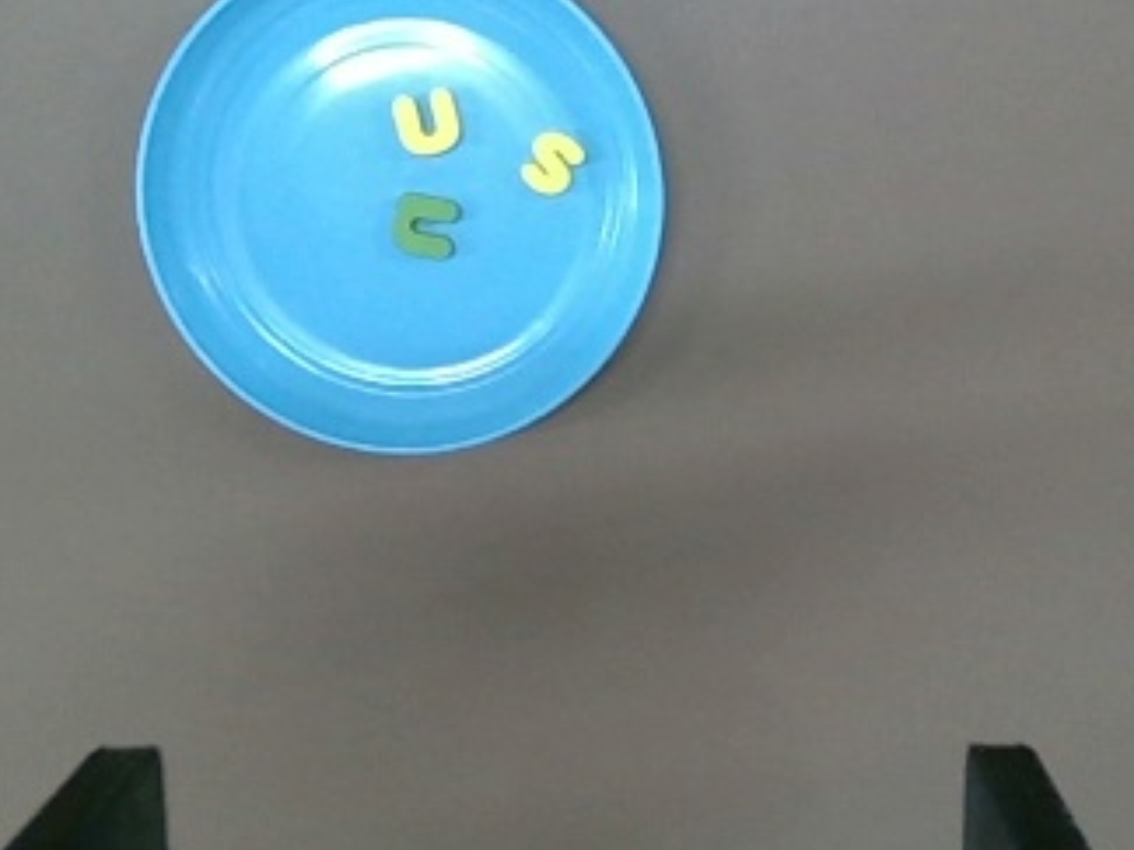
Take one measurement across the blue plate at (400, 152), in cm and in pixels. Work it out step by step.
Real span ≈ 19.8 cm
Edges: (138, 194), (663, 194)
Span in pixels = 663 - 138 = 525 px
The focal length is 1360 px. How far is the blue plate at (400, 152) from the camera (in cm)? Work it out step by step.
Depth = focal length * real span / span in pixels = 1360 * 19.8 / 525 = 51.3 cm
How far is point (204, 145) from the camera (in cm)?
51.5
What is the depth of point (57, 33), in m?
0.519
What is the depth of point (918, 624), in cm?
57.4
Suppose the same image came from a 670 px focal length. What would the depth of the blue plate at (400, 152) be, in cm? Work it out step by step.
Depth = focal length * real span / span in pixels = 670 * 19.8 / 525 = 25.3 cm
